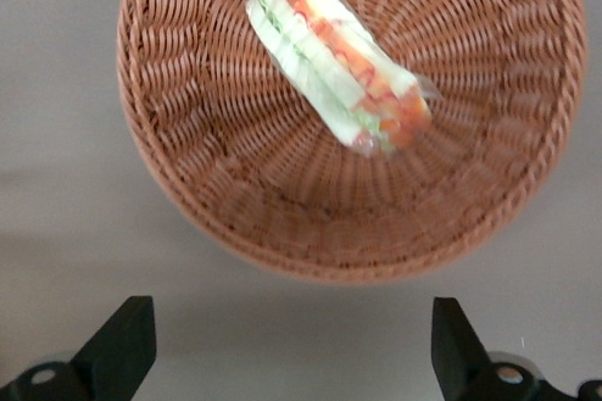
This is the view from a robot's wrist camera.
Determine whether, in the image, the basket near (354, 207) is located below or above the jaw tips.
above
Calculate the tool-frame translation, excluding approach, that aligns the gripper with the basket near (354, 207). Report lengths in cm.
3.0 right, then 2.4 down
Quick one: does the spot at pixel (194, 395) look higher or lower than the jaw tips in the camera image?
lower
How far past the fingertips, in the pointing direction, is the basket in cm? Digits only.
20.2
